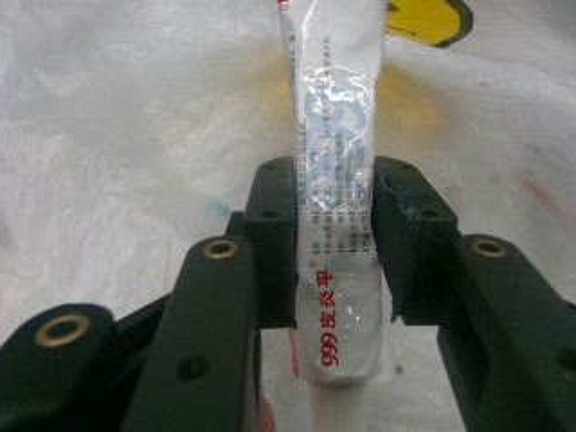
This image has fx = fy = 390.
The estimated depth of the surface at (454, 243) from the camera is 7.7 cm.
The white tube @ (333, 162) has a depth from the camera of 9.2 cm.
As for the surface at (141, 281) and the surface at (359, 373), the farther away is the surface at (141, 281).
